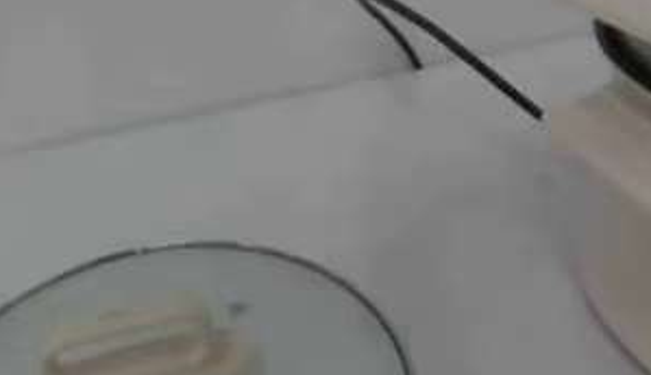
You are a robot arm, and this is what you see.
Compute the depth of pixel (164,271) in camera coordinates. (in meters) 0.453 meters
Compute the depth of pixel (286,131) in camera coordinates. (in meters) 0.619 meters
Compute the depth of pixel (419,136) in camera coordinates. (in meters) 0.597 meters
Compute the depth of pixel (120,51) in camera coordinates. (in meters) 0.621 meters
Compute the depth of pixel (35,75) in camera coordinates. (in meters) 0.608 meters
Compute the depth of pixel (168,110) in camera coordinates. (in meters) 0.656 meters
